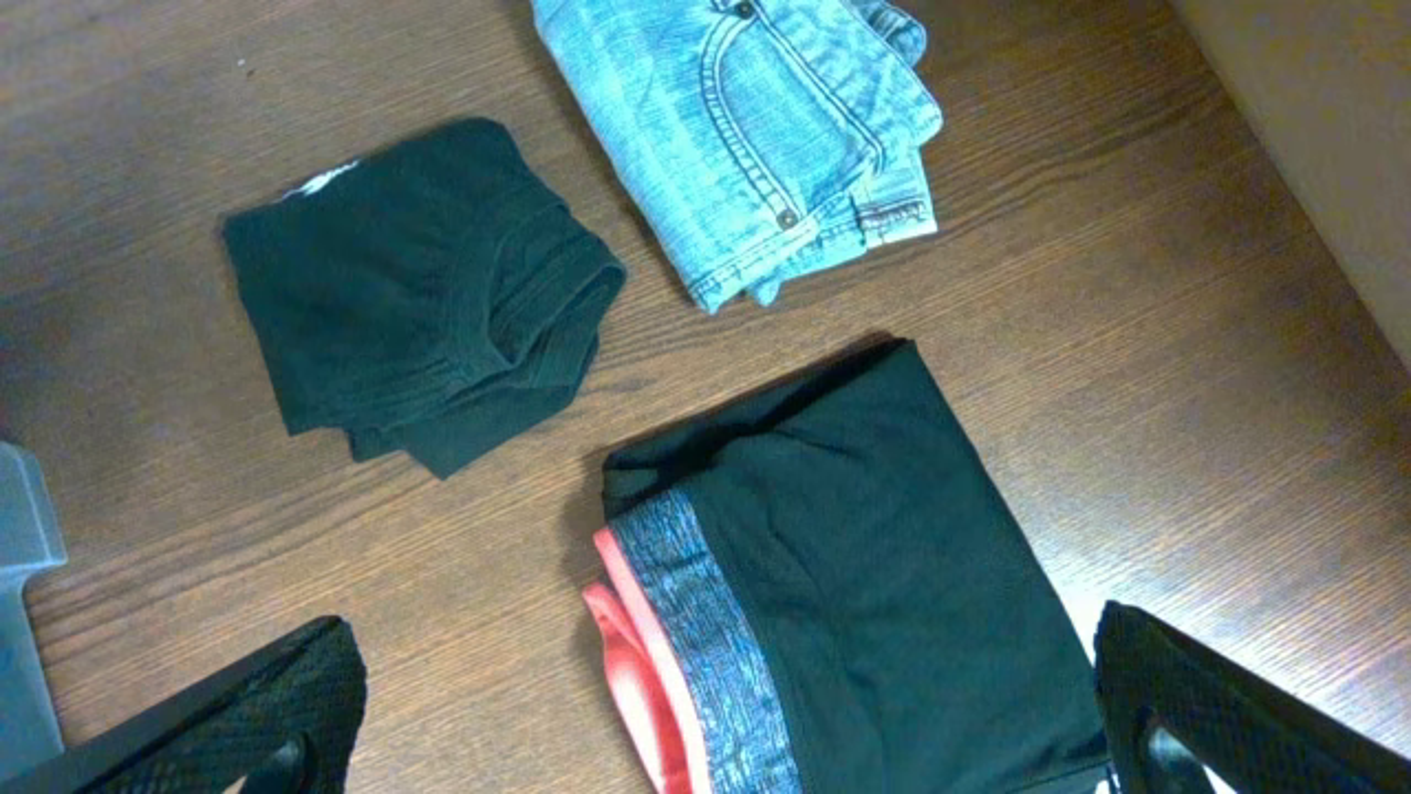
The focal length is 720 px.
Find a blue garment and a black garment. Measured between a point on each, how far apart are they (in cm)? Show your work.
Blue garment: at (761, 109), depth ≈ 35.1 cm
Black garment: at (428, 279), depth ≈ 33.7 cm
Difference in the image plane ≈ 18.0 cm
Depth difference = 35.1 - 33.7 = 1.4 cm
Straight-line distance = √(difference in the image plane² + depth difference²) = √(18.0² + 1.4²) = 18.1 cm
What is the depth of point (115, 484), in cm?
34.7
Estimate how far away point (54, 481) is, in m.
0.347
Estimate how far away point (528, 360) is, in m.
0.338
